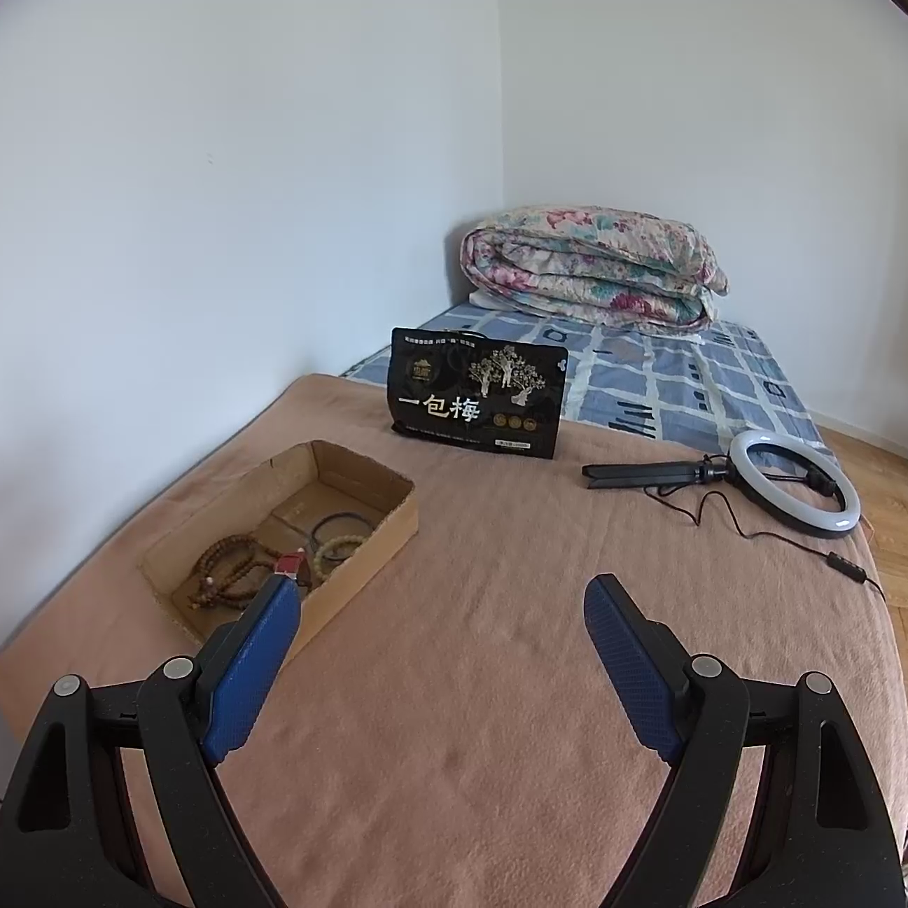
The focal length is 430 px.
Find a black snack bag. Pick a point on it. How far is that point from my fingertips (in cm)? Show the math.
Where the fingertips would meet: pixel (445, 582), depth ≈ 12.9 cm
Black snack bag: pixel (476, 390), depth ≈ 55.8 cm
Forward = object depth - fingertip depth = 55.8 - 12.9 = 42.9 cm
Right of the fingertips ≈ 4.4 cm
Down from the fingertips ≈ -13.1 cm
Straight-line distance = √(forward² + right² + down²) = √(42.9² + 4.4² + (-13.1)²) = 45.1 cm
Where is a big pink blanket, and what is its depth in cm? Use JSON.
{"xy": [444, 748], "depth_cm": 27.1}
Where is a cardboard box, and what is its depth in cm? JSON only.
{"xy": [316, 479], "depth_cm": 52.8}
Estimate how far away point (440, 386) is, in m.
0.57
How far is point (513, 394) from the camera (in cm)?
54.5
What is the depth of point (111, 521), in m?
0.46
